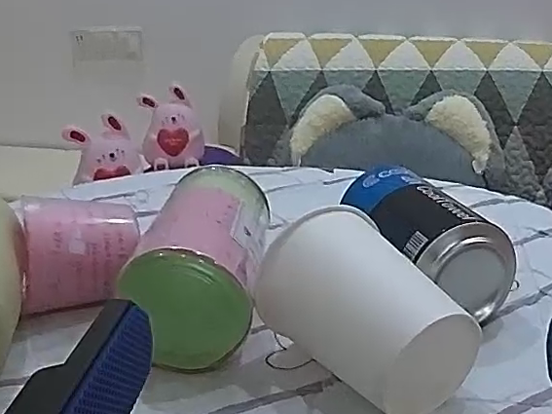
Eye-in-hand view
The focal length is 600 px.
Question: How much jaw opening does the white paper cup require? I need it in cm. Write numbers in words.
Answer: six centimetres

Question: Figure out the length of the white paper cup. I need it in cm. Write numbers in words.
Answer: ten centimetres

